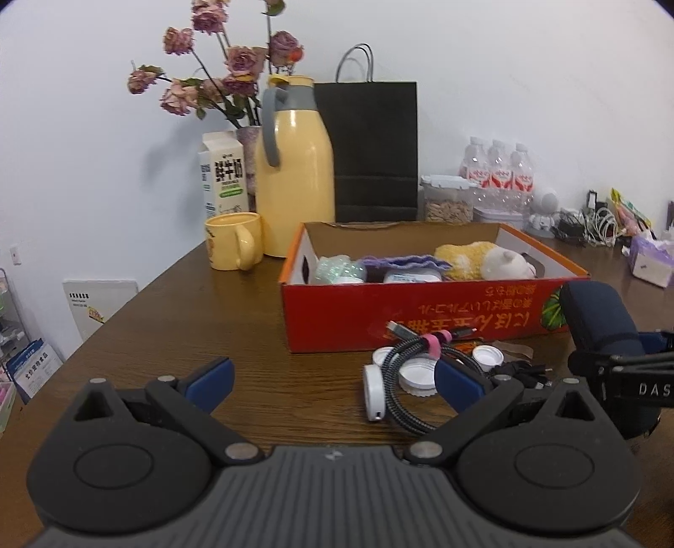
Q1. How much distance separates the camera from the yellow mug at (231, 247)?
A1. 0.467 metres.

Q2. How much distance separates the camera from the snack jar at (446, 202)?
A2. 0.596 metres.

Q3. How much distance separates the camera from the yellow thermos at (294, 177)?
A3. 0.477 metres.

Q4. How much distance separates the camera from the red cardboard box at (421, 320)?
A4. 0.270 metres.

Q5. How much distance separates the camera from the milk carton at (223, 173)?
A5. 0.550 metres.

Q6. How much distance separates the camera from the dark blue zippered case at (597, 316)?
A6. 0.171 metres.

